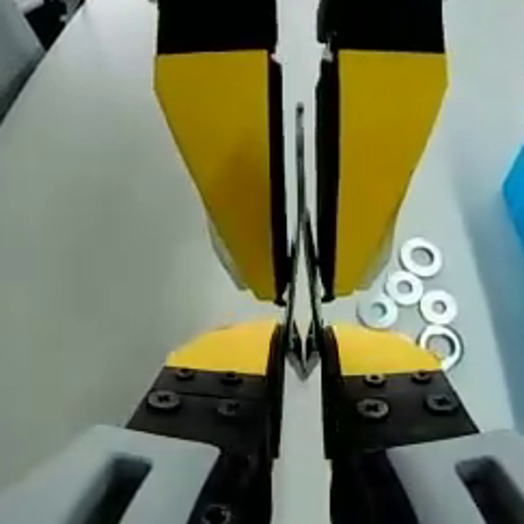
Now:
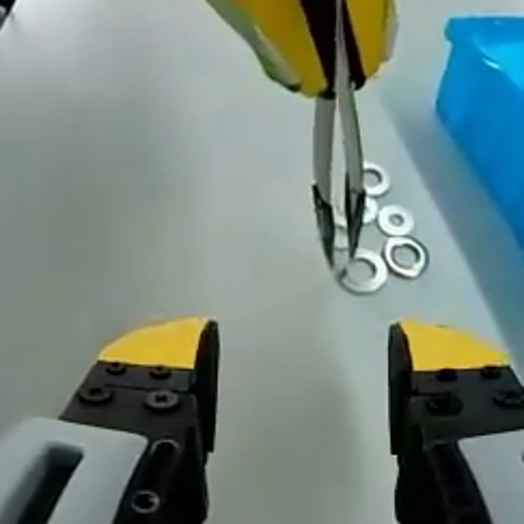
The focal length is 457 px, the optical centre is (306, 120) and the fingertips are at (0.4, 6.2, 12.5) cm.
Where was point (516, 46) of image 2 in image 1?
out of view
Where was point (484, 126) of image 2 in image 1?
out of view
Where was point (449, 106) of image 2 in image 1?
[517, 192]
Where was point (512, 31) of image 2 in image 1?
out of view
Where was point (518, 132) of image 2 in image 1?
out of view
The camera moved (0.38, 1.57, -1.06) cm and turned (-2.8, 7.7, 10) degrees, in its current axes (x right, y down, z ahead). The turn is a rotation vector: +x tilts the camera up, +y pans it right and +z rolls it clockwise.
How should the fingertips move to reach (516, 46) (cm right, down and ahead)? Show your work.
Same point in image 1: out of view, so can't triangulate
Estimated depth: about 23.5 cm
Right of the camera: about 11.8 cm
Down from the camera: about -4.1 cm
From the fingertips = (right, down, depth) - fingertips = (11.8, -4.1, 23.5) - (0.4, 6.2, 12.5) = (11.4, -10.3, 11.0) cm
Would the fingertips close on that exact spot? no
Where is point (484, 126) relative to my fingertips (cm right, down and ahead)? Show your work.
Same point in image 1: out of view, so can't triangulate
Estimated depth: about 20.1 cm
Right of the camera: about 8.2 cm
Down from the camera: about 0.3 cm
From the fingertips = (right, down, depth) - fingertips = (8.2, 0.3, 20.1) - (0.4, 6.2, 12.5) = (7.8, -5.9, 7.6) cm
Would the fingertips close on that exact spot? no
